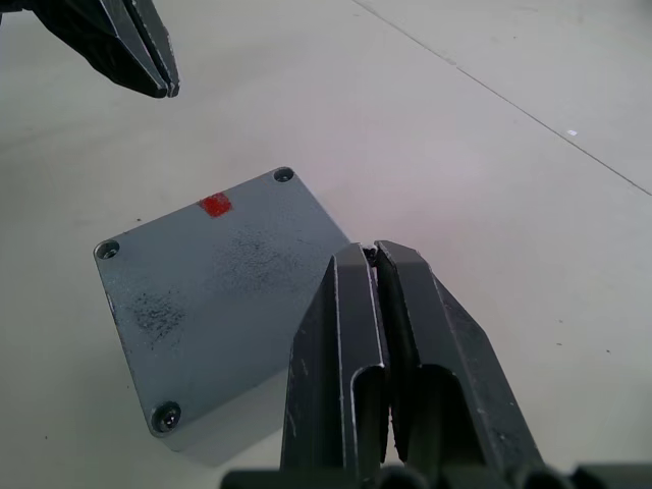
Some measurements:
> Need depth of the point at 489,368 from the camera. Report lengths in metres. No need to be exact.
approx. 0.06 metres
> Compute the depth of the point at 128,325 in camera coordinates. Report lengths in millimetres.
approx. 124 millimetres
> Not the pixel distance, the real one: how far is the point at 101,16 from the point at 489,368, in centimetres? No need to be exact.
approx. 14 centimetres
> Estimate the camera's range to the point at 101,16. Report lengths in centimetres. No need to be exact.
approx. 12 centimetres
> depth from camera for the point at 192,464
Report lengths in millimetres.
approx. 143 millimetres
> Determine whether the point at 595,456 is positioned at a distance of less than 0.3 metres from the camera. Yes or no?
yes
